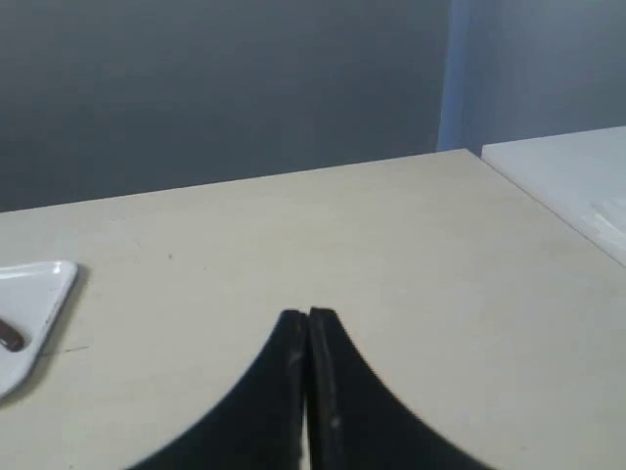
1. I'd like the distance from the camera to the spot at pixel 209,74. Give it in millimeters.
~819 millimeters
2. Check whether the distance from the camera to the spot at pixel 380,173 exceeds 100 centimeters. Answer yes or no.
no
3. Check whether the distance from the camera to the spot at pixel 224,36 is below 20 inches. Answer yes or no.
no
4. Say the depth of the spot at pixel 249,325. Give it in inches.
~17.1 inches
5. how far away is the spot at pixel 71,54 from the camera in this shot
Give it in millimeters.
~756 millimeters
